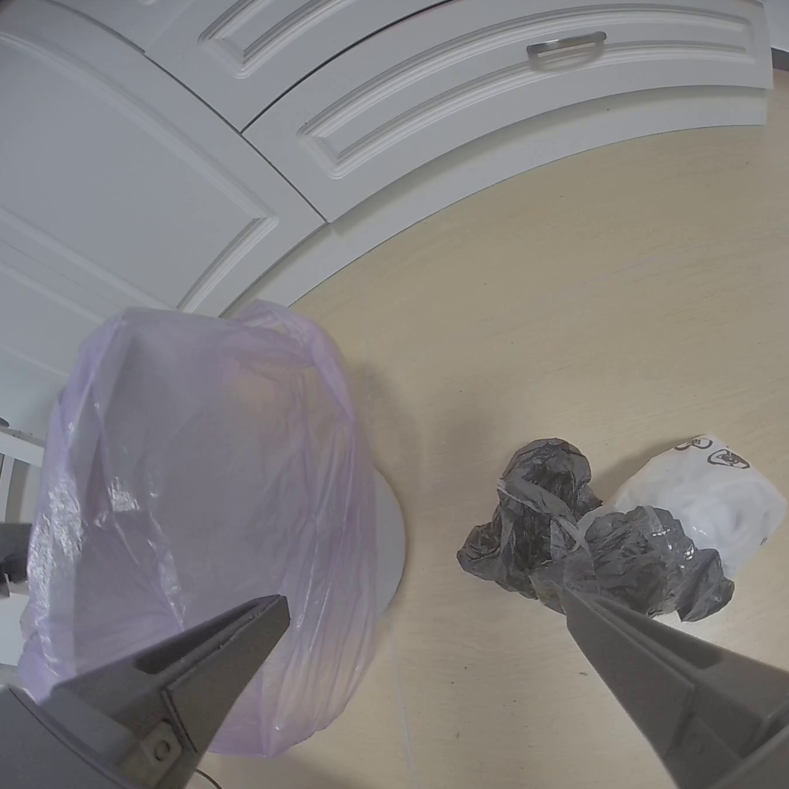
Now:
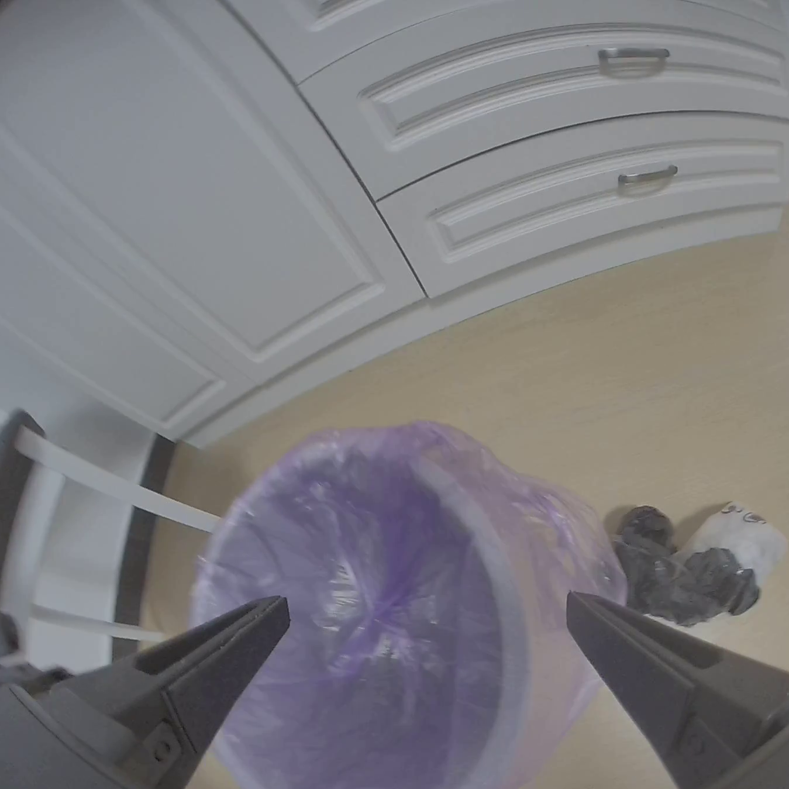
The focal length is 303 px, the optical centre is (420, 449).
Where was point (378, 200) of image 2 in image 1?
[243, 130]
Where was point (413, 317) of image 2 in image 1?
[322, 248]
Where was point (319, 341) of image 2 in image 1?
[232, 290]
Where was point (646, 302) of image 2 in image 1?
[589, 189]
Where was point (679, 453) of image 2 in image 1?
[621, 365]
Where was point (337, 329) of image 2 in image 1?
[245, 274]
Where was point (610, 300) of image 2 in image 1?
[543, 193]
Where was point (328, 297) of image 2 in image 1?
[226, 242]
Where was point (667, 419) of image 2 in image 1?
[606, 320]
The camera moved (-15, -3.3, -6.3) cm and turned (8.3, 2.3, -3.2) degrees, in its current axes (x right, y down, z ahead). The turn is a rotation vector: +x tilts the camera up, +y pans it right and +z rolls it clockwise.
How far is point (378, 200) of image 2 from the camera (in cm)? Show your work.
Match in image 1: (243, 130)
Lens distortion: too large to triangulate
Estimated depth ~ 33.6 cm
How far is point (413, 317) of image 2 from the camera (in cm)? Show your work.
Match in image 1: (322, 248)
Lens distortion: too large to triangulate
Estimated depth ~ 52.5 cm
